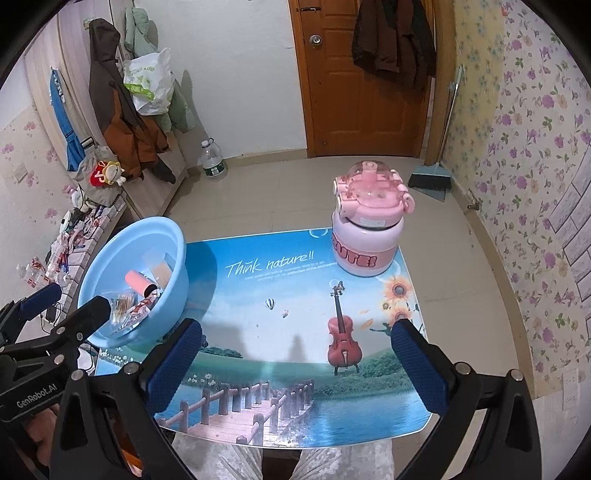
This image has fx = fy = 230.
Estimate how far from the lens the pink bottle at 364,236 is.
I'd say 28.0cm.
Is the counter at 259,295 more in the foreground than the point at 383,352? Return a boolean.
false
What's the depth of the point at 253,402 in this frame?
Maybe 25.0cm.
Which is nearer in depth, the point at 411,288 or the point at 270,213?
Should be the point at 411,288.
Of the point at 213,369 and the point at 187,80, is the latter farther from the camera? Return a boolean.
true
